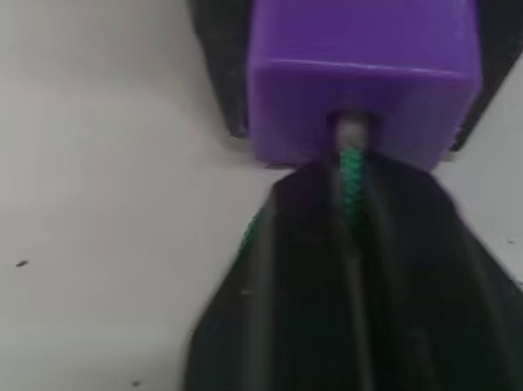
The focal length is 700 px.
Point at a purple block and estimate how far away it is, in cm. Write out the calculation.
Pixel: (363, 11)
Opposite edges: (252, 27), (475, 34)
Size in the image = sqrt((475 - 252)^2 + (34 - 27)^2) = 223 px
True size: about 2.8 cm
Distance = focal length * true size / size in the image = 700 * 2.8 / 223 = 8.8 cm
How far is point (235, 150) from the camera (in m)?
0.105
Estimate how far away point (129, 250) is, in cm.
9.7
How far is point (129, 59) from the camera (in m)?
0.114
